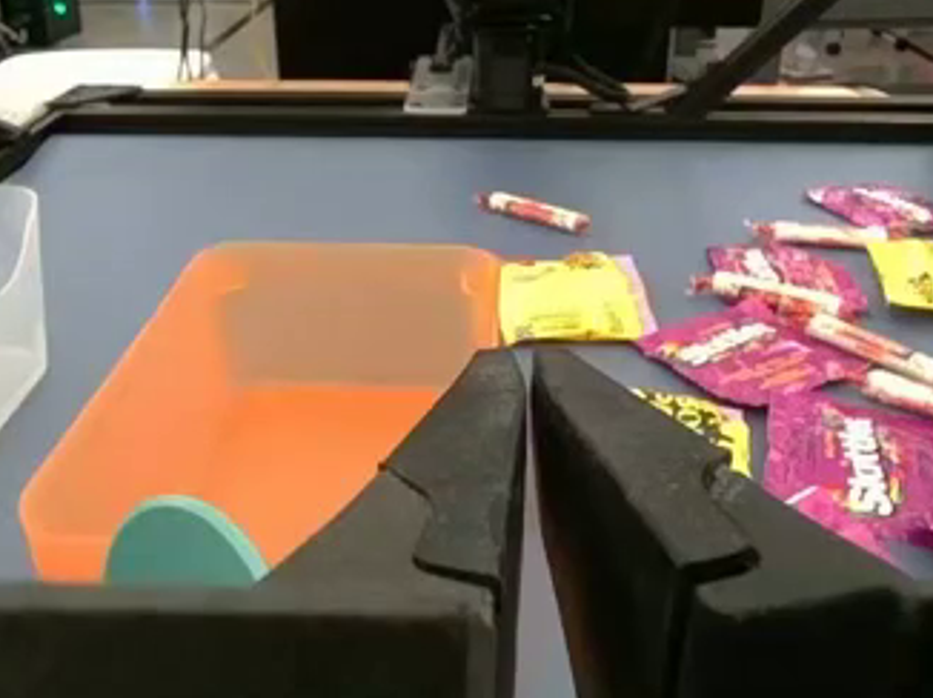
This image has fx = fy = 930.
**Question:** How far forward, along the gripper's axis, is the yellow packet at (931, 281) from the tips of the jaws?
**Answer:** It's 340 millimeters.

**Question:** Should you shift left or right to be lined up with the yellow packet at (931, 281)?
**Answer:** That's right.

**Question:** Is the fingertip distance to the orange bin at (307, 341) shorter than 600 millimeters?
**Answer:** yes

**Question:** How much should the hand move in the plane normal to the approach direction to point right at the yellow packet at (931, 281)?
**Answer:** The gripper should go 240 millimeters right and 122 millimeters down.

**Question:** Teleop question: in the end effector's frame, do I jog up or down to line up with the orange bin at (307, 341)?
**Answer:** In the gripper's frame, pointing straight at the orange bin at (307, 341) requires the gripper to move down.

